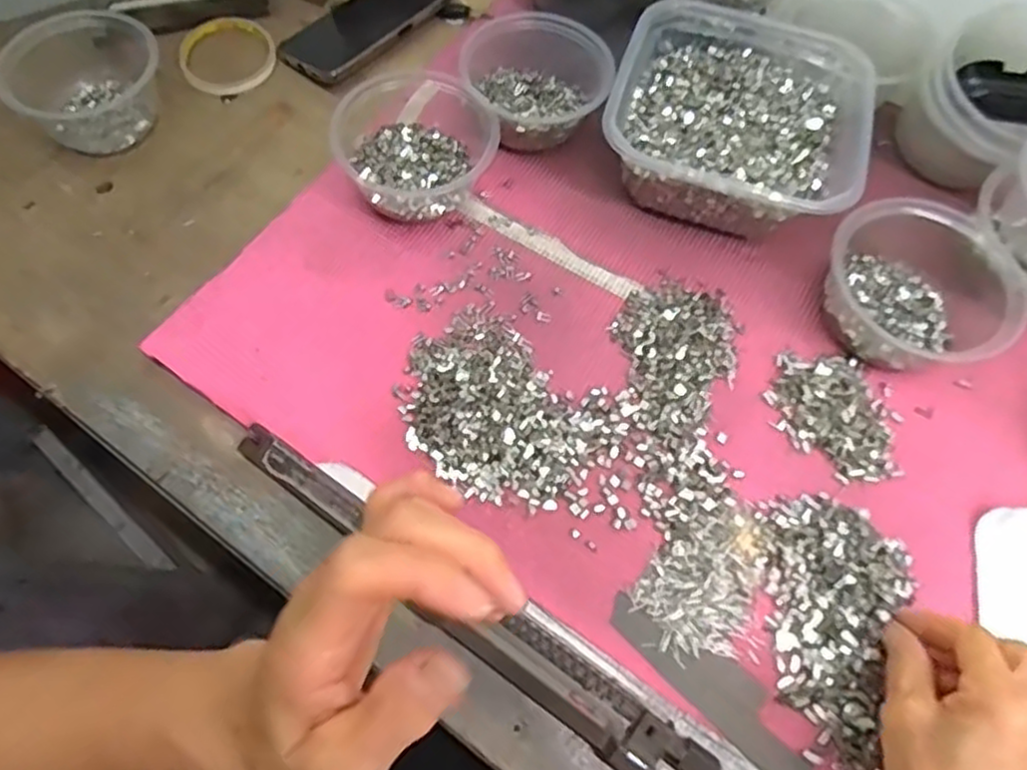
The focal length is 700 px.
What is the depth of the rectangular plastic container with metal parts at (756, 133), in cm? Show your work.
Edges: (611, 88), (869, 161)
Real size ≈ 20.5 cm
Size in the image = √((869 − 611)² + (161 − 88)²) = 268 px
Distance from the camera = focal length × real size / size in the image = 700 × 20.5 / 268 = 53.5 cm
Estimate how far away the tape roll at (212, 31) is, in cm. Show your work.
Edges: (178, 58), (277, 58)
Real size ≈ 8.7 cm
Size in the image = 277 − 178 = 99 px
Distance from the camera = focal length × real size / size in the image = 700 × 8.7 / 99 = 61.5 cm
